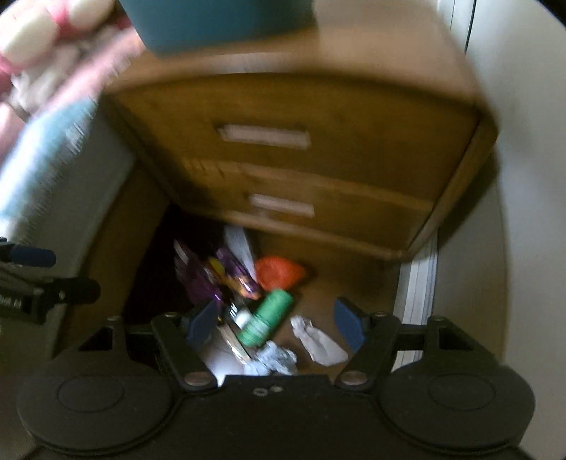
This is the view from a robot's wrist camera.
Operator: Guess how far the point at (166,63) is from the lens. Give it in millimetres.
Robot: Close to 231 millimetres.
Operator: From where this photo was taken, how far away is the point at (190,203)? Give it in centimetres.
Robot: Around 51 centimetres.
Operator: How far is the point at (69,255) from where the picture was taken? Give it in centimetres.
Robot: About 30 centimetres from the camera.
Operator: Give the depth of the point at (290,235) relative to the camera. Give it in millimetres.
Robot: It's 491 millimetres away.
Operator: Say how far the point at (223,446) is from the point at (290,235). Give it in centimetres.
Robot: ~46 centimetres
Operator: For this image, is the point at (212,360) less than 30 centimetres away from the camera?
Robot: No.
